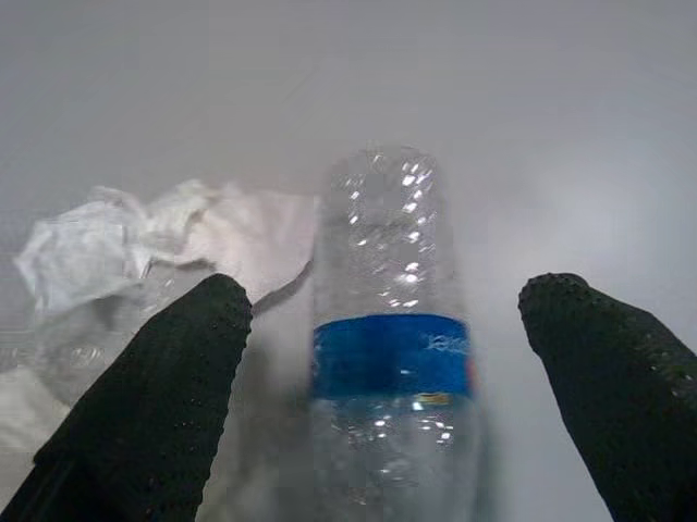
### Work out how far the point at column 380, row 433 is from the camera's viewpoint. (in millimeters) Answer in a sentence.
The distance between the lens and the point at column 380, row 433 is 134 millimeters.

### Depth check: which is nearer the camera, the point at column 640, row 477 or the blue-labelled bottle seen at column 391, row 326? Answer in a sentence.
Of the point at column 640, row 477 and the blue-labelled bottle seen at column 391, row 326, the lower depth value goes to the point at column 640, row 477.

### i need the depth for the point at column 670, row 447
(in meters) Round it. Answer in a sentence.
In this image, the depth of the point at column 670, row 447 is roughly 0.06 meters.

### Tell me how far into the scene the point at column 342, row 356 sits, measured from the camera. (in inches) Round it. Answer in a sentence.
Measured from the camera, the point at column 342, row 356 is 6 inches away.

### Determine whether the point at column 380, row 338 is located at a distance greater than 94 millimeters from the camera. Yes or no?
yes

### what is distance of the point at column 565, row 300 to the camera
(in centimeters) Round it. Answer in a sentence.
The point at column 565, row 300 is at a depth of 9 centimeters.

